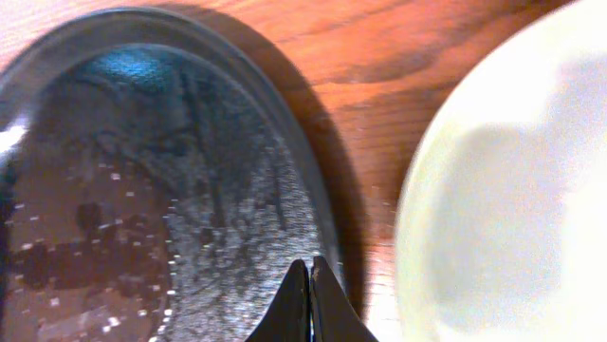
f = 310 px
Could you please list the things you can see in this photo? Dark round dish, pale dish, wooden surface, black gripper tips
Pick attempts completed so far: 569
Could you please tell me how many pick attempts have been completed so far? 569 pick attempts
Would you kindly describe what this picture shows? A black gripper reaches in from the bottom edge, with a dark speckled round dish on the left and a pale one on the right, both on a reddish-brown wooden surface.
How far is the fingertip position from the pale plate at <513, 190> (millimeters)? about 98 millimetres
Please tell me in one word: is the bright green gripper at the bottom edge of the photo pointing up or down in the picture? Up, though the gripper is black rather than green.
